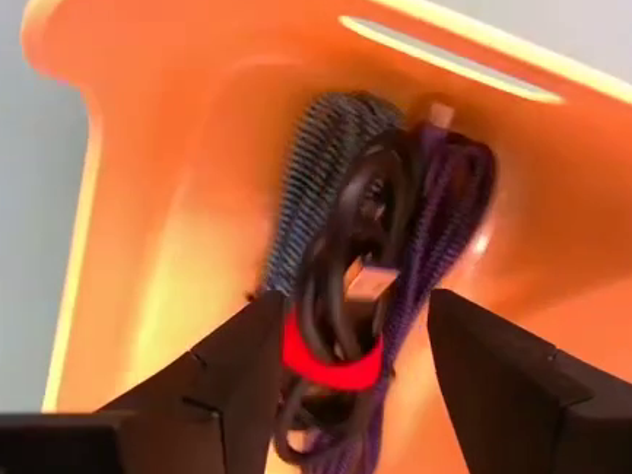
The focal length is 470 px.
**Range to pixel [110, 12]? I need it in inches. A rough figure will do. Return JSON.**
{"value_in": 3}

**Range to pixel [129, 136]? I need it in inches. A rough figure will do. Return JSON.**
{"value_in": 4}

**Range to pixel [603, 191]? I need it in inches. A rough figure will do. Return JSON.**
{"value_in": 5}

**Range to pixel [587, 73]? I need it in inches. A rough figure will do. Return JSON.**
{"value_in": 3}

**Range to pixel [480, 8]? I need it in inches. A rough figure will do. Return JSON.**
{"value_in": 5}

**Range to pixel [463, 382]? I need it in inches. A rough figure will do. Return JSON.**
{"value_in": 3}

